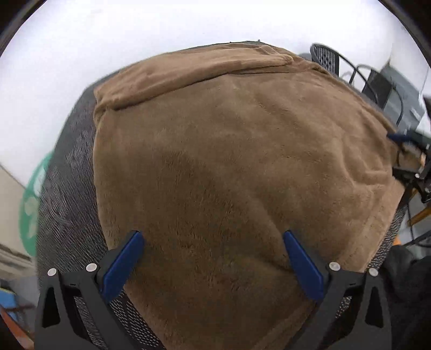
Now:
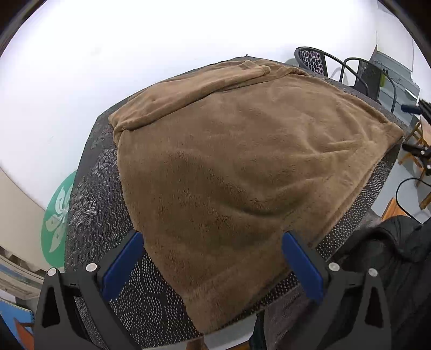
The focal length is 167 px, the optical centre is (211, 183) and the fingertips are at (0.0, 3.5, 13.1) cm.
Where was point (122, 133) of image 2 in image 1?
[104, 113]
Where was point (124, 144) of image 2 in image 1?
[105, 128]
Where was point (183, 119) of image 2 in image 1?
[185, 103]
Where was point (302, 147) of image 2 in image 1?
[341, 174]
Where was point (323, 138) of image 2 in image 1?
[359, 163]
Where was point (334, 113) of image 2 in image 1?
[363, 129]
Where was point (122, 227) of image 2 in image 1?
[98, 245]
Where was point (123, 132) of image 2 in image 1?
[106, 112]
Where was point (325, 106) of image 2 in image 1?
[353, 118]
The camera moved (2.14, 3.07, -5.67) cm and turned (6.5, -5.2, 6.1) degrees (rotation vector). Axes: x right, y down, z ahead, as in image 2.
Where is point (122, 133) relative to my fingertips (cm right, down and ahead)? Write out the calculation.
In image 1: (104, 113)
Lens distortion: too large to triangulate
Estimated depth ≈ 27.5 cm
Right of the camera ≈ -17.0 cm
Down from the camera ≈ -9.7 cm
From the fingertips = (right, down, depth) - fingertips = (-17.0, -9.7, 27.5) - (0.0, 3.5, 13.1) = (-17.0, -13.2, 14.4) cm
Between the fingers? no
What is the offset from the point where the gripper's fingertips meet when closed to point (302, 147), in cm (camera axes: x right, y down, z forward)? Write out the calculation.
In image 1: (341, 174)
Lens distortion: too large to triangulate
Estimated depth ≈ 16.1 cm
Right of the camera ≈ 10.1 cm
Down from the camera ≈ -4.0 cm
From the fingertips = (right, down, depth) - fingertips = (10.1, -4.0, 16.1) - (0.0, 3.5, 13.1) = (10.1, -7.5, 3.0) cm
Between the fingers? no
